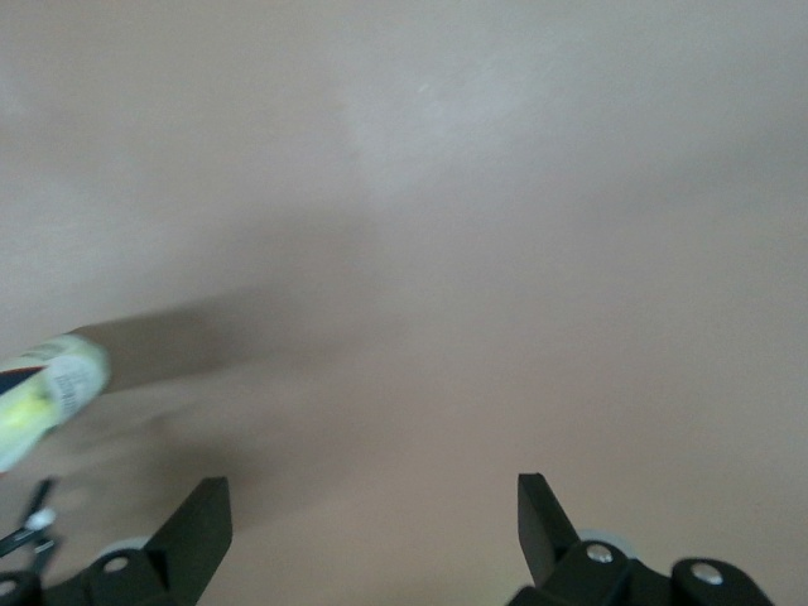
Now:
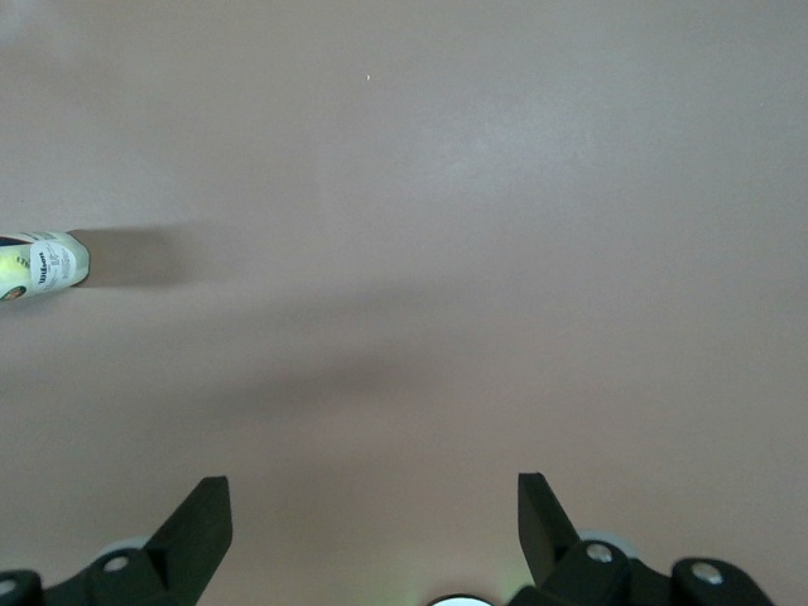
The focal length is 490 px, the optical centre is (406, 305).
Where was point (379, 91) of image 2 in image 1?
[436, 100]
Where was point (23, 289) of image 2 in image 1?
[53, 428]
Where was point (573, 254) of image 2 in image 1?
[667, 251]
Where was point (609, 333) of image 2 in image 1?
[708, 327]
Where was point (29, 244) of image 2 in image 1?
[42, 370]
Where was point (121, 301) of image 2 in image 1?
[157, 398]
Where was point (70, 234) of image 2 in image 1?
[78, 334]
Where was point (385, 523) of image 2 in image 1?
[497, 565]
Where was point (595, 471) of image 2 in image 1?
[703, 466]
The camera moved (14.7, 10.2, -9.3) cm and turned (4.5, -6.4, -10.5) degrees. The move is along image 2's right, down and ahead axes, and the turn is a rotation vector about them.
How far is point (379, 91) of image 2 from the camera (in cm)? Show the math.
Match in image 1: (436, 100)
Lens distortion: small
With the camera's turn undone = (436, 100) rotated by (-4.5, 6.4, 10.5) degrees = (523, 154)
Parallax in x = 523 - 379 = 144 px
Pixels from centre = 523 - 406 = 117 px
Depth = (focal length * move right - pixels from centre * move ahead) / parallax = (490 * 14.7 - 117 * (-9.3)) / 144 = (7203 - (-1088.1)) / 144 = 8291.1 / 144 = 57.6 cm
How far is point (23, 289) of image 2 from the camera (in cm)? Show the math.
Match in image 1: (53, 428)
Lens distortion: small
With the camera's turn undone = (53, 428) rotated by (-4.5, 6.4, 10.5) degrees = (107, 401)
Parallax in y = 401 - 289 = 112 px
Pixels from centre = 401 - 305 = 96 px
Depth = (focal length * move down - pixels from centre * move ahead) / parallax = (490 * 10.2 - 96 * (-9.3)) / 112 = (4998 - (-892.8)) / 112 = 5890.8 / 112 = 52.6 cm
